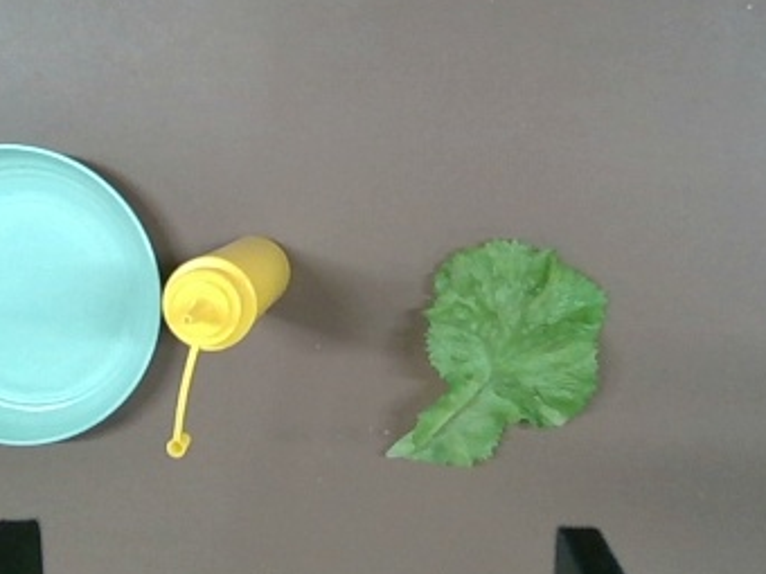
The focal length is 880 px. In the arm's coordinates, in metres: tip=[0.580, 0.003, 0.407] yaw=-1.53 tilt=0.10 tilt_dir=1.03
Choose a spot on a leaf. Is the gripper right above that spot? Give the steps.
Leaf: pixel (517, 316)
Spot straight below the gripper: (393, 281)
Error right in the picture ~ 0.079 m
Error up in the picture ~ -0.022 m
Picture right, in the arm's axes = (cos(yaw), sin(yaw)) = (cos(-1.53), sin(-1.53)) = (0.041, -0.999)
Picture up, in the arm's axes = (-sin(yaw), cos(yaw)) = (0.999, 0.041)
Move = error right * picture right + error up * picture up = 0.079 * (0.041, -0.999) + (-0.022) * (0.999, 0.041) = (-0.019, -0.080) m
Goal = tip + move = (0.580, 0.003) + (-0.019, -0.080) = (0.561, -0.077) m
Length of the move = sqrt((-0.019)**2 + (-0.080)**2) = 0.082 m
Lined up (within 0.02 m)? 0.082 >= 0.02, so no
